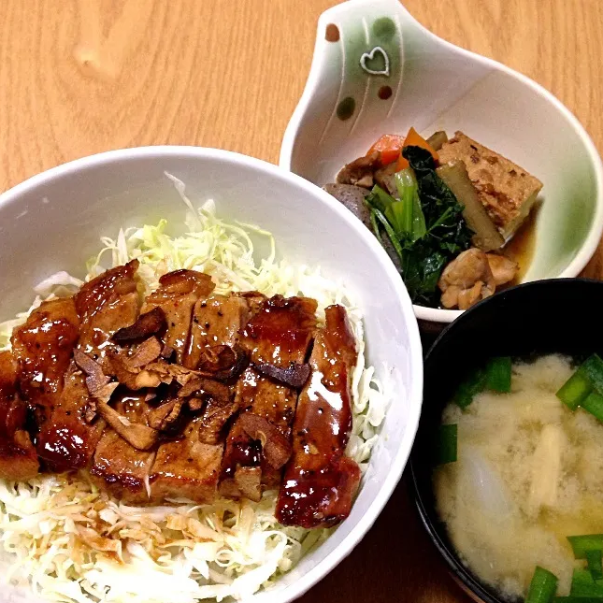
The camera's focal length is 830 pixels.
> i need the depth for point [164, 15]
Use cm. No need to be exact. Digits only.
36
> Guess how far the simmered greens is from the lens. Use cm. No need to be exact. Digits only.
33
> What's the z-distance of the simmered tofu from the camera? Use cm. No need to be exact. Digits only.
33
> Give me the depth of the grilled pork slice at [323, 434]. Use cm. No need to be exact. Digits only.
24
